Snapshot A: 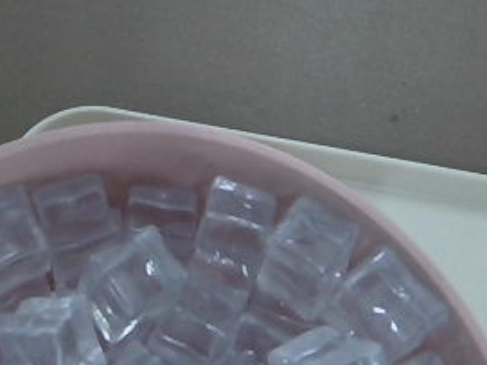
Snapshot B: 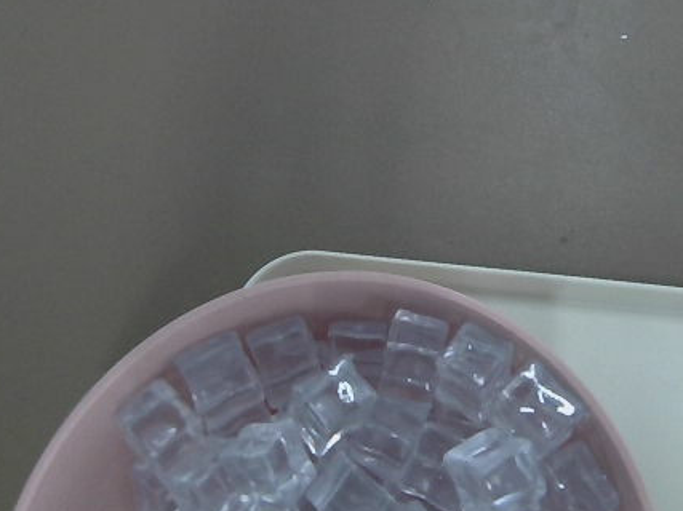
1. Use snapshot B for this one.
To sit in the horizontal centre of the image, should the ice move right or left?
Left
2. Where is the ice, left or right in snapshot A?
Right
